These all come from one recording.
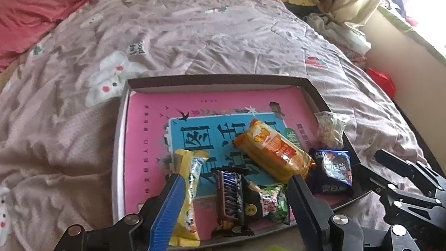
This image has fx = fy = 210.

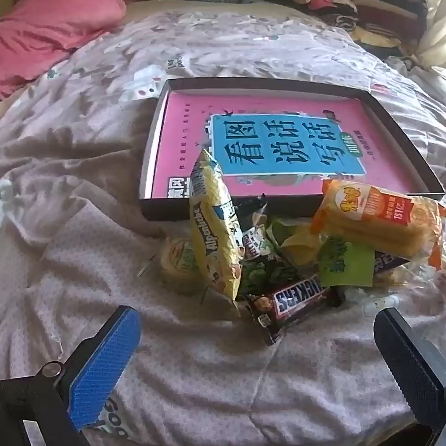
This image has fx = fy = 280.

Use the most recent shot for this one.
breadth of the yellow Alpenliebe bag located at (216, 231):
0.033 m
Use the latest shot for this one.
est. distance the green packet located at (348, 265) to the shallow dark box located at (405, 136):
0.225 m
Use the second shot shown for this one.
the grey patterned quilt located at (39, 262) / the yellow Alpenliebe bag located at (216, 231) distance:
0.150 m
